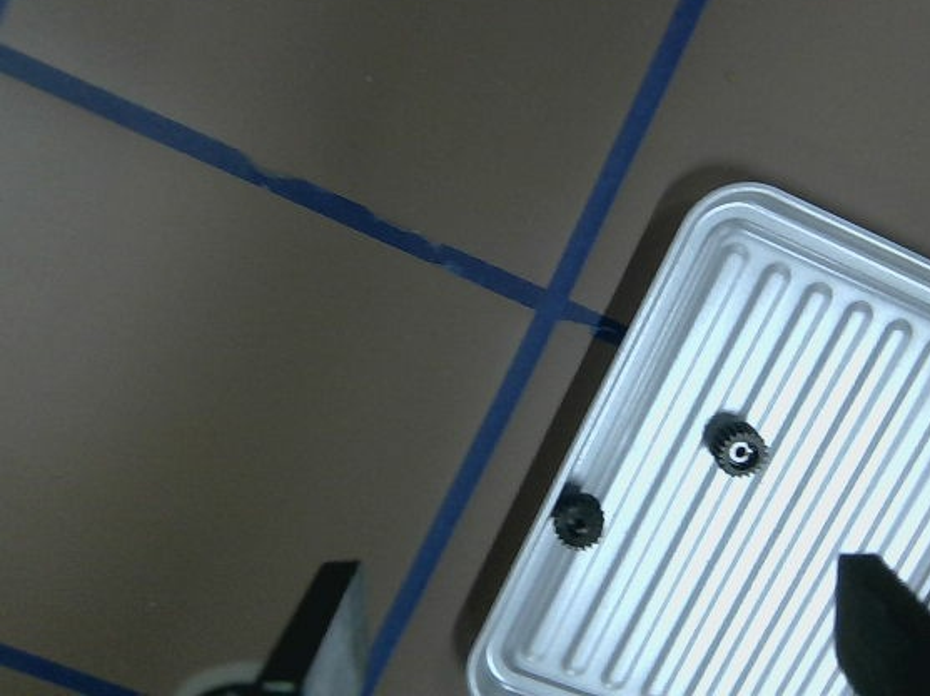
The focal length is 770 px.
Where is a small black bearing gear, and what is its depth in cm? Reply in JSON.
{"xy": [576, 513], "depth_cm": 32.5}
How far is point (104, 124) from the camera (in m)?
0.295
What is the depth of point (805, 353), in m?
0.327
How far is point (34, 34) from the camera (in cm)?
28.8
